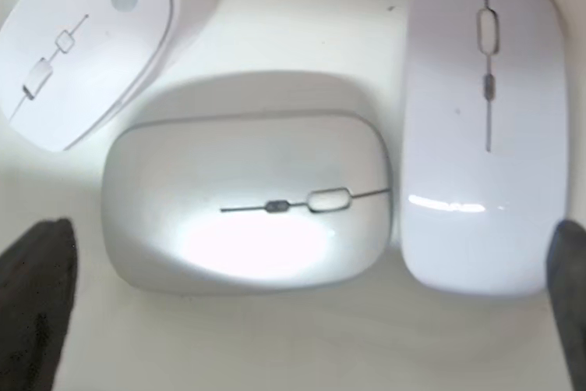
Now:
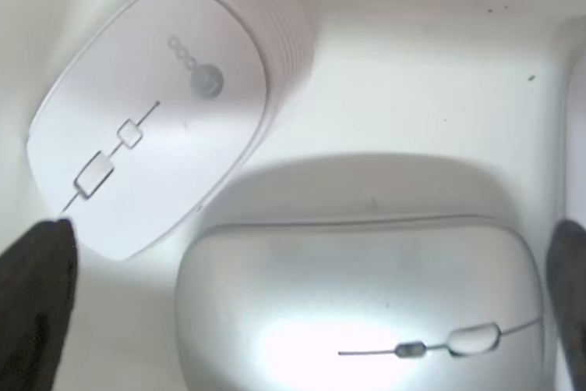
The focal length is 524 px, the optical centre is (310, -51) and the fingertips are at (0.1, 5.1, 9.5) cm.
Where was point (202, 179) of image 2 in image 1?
[122, 78]
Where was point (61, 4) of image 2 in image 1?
out of view
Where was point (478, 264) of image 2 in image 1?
[337, 145]
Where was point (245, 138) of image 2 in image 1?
[154, 43]
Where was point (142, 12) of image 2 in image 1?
out of view
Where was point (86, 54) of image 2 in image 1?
out of view
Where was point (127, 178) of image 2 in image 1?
[62, 79]
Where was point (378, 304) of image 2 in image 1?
[256, 176]
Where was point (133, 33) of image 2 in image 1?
out of view
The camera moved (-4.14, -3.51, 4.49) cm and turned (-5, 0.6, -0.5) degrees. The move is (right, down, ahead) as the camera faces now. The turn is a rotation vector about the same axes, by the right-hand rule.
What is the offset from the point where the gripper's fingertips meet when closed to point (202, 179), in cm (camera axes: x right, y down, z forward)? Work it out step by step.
Same point in image 1: (122, 78)
Lens distortion: small
With the camera's turn undone = (122, 78) rotated by (5, -0.6, 0.5) degrees = (118, 29)
Shift in y = 29 − 179 = -150 px
Pixels from centre = 29 − (-51) = 80 px
Depth = (focal length × move down − pixels from centre × move ahead) ÷ shift = (524 × (-3.51) − 80 × 4.49) ÷ (-150) = (-1839.24 − 359.2) ÷ (-150) = -2198.44 ÷ (-150) = 14.7 cm
Right of the camera ≈ -3.0 cm
Down from the camera ≈ 6.0 cm
From the fingertips = (right, down, depth) − fingertips = (-3.0, 6.0, 14.7) − (0.1, 5.1, 9.5) = (-3.1, 0.9, 5.2) cm
If I closed now, would that point be between the fingertips? no
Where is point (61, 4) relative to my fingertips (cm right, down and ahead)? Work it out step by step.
Same point in image 1: out of view, so can't triangulate
Depth by eye ≈ 16.6 cm
Right of the camera = (x − centre x) × depth ÷ focal length = (61 − 310) × 16.6 ÷ 524 = -7.9 cm
Down from the camera = (y − centre y) × depth ÷ focal length = (4 − (-51)) × 16.6 ÷ 524 = 1.7 cm
From the fingertips = (right, down, depth) − fingertips = (-7.9, 1.7, 16.6) − (0.1, 5.1, 9.5) = (-8.0, -3.4, 7.1) cm
If I closed now, would that point be between the fingertips? no
